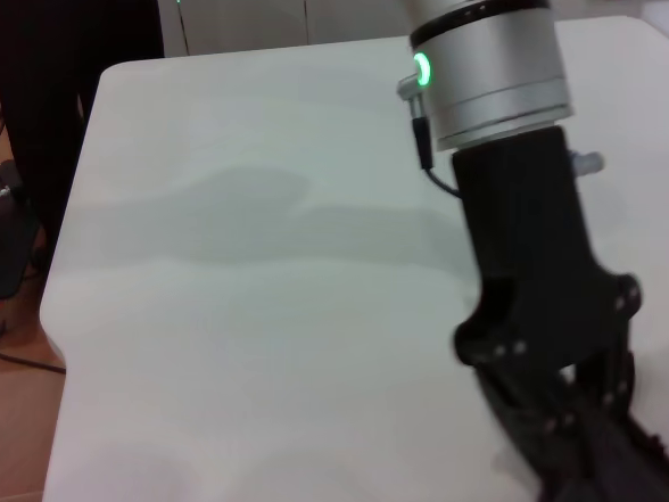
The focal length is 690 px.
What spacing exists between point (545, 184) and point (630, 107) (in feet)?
1.292

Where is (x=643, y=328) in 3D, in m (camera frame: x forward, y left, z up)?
(0.411, -0.184, -0.046)

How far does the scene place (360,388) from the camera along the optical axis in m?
0.378

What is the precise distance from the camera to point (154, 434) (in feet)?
1.174

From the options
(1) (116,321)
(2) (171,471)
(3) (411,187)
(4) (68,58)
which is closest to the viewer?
(2) (171,471)

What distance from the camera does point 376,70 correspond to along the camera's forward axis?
2.243ft

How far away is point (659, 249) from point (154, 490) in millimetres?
352

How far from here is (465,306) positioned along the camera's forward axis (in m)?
0.427

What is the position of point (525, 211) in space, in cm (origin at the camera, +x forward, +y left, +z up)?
(28.0, -7.8, 1.6)

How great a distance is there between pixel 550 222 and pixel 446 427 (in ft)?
0.435

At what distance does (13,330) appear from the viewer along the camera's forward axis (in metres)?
1.499

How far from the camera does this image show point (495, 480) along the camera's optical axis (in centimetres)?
33.5

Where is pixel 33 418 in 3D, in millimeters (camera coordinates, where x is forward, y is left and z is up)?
(1323, 568, -316)

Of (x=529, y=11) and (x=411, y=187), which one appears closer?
(x=529, y=11)

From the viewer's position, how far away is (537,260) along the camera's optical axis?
28.1cm

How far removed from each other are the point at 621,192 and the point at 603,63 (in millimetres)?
229

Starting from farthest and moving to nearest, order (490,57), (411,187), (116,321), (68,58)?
(68,58) → (411,187) → (116,321) → (490,57)

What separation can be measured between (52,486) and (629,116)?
528mm

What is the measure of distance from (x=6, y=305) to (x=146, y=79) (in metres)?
1.082

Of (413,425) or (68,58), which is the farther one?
(68,58)

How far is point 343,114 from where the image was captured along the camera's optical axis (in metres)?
0.615

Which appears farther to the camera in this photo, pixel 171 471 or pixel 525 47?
pixel 171 471

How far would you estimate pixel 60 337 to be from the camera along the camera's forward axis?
411 millimetres
